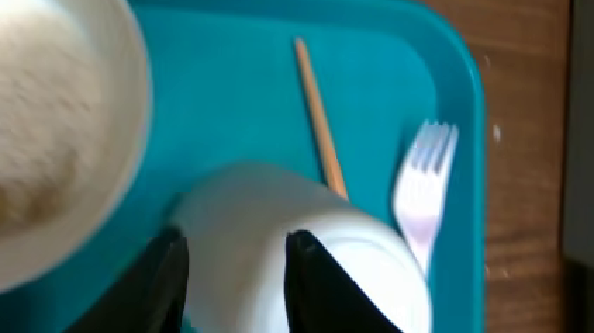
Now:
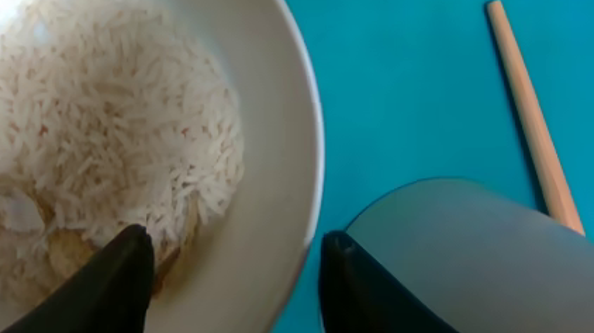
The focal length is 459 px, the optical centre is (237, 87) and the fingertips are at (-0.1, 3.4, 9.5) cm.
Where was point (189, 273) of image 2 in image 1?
[62, 206]
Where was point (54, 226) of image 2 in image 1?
out of view
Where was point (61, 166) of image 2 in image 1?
out of view
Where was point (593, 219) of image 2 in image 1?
[358, 192]
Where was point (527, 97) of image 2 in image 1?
[315, 105]
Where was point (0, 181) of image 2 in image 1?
out of view
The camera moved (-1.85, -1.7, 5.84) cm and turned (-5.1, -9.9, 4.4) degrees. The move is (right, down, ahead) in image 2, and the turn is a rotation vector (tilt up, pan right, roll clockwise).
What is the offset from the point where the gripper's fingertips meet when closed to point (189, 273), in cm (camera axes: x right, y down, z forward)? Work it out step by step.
In image 1: (62, 206)
Lens distortion: small
With the camera's turn undone = (62, 206) rotated by (5.1, 9.9, -4.4) degrees = (158, 168)
Disparity in y = 168 - 273 = -105 px
Pixels from centre = 168 - 87 = 81 px
Depth = (focal length * move down - pixels from centre * move ahead) / disparity = (459 * (-1.7) - 81 * 5.84) / (-105) = (-780.3 - 473.04) / (-105) = -1253.34 / (-105) = 11.9 cm
Right of the camera = (x - centre x) * depth / focal length = (189 - 237) * 11.9 / 459 = -1.2 cm
Down from the camera = (y - centre y) * depth / focal length = (273 - 87) * 11.9 / 459 = 4.8 cm
From the fingertips = (right, down, depth) - fingertips = (-1.2, 4.8, 11.9) - (-0.1, 3.4, 9.5) = (-1.1, 1.4, 2.4) cm
If I closed now, would that point be between the fingertips? no
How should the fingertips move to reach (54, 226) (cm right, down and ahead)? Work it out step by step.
In image 1: out of view, so can't triangulate
Depth ~ 11.6 cm
Right of the camera = (x - centre x) * depth / focal length = (54 - 237) * 11.6 / 459 = -4.6 cm
Down from the camera = (y - centre y) * depth / focal length = (226 - 87) * 11.6 / 459 = 3.5 cm
From the fingertips = (right, down, depth) - fingertips = (-4.6, 3.5, 11.6) - (-0.1, 3.4, 9.5) = (-4.5, 0.1, 2.1) cm
If I closed now, would that point be between the fingertips? no
